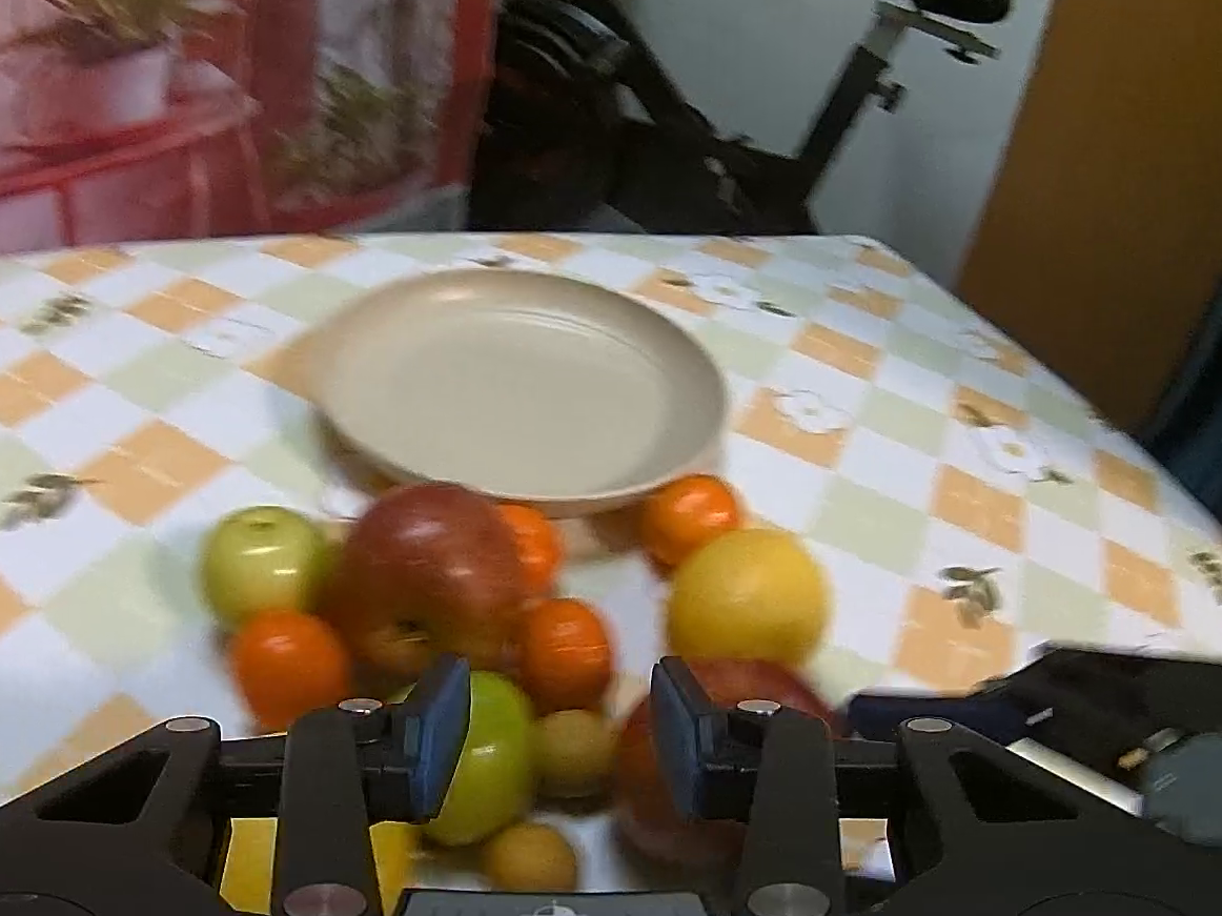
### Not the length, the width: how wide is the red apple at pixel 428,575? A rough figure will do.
6 cm

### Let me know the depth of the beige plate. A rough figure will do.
39 cm

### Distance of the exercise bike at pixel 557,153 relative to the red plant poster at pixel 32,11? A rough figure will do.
99 cm

